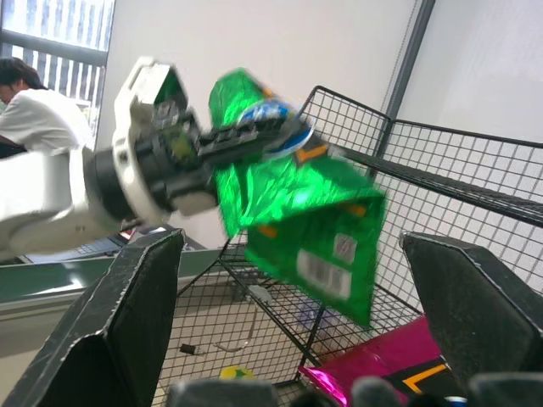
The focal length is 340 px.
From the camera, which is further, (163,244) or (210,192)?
(210,192)

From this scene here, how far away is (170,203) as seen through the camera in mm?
200

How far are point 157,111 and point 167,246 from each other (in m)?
0.136

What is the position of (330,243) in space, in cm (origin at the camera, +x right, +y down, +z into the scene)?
(3.2, 2.0, 16.9)

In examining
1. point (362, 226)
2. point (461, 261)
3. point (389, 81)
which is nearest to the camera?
point (461, 261)

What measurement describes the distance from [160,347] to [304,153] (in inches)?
4.70

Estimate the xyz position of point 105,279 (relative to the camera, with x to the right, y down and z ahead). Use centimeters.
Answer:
(-3.3, 1.6, 7.0)

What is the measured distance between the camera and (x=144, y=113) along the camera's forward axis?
20.0cm

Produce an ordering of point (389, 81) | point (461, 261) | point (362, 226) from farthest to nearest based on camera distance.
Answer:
point (389, 81), point (362, 226), point (461, 261)

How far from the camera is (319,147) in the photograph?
17.7 centimetres

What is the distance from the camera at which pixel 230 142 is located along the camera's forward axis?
17.9 centimetres

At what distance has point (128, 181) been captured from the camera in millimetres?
188

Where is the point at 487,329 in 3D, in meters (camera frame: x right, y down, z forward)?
(0.045, 0.026, 0.068)

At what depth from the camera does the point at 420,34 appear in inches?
29.80

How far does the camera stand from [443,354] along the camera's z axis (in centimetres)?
8.6

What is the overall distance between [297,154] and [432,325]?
0.106m

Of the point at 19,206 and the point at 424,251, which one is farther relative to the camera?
the point at 19,206

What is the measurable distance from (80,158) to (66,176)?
0.013 metres

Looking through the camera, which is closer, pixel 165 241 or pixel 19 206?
pixel 165 241

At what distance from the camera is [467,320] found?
74 millimetres

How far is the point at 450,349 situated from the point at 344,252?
8.6 centimetres

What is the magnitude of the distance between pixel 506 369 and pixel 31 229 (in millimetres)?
218

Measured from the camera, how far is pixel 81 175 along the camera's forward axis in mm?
191
